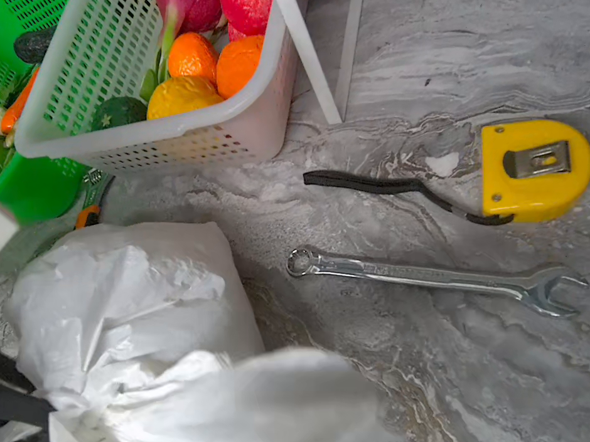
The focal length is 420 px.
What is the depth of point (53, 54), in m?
0.42
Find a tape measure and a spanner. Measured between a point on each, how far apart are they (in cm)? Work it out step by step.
Tape measure: pixel (536, 157), depth ≈ 24.5 cm
Spanner: pixel (528, 285), depth ≈ 24.4 cm
Offset in the image plane ≈ 7.0 cm
Depth offset = 24.5 − 24.4 = 0.1 cm
Distance = √(offset in the image plane² + depth offset²) = √(7.0² + 0.1²) = 7.0 cm
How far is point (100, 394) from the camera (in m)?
0.22
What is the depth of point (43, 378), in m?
0.24
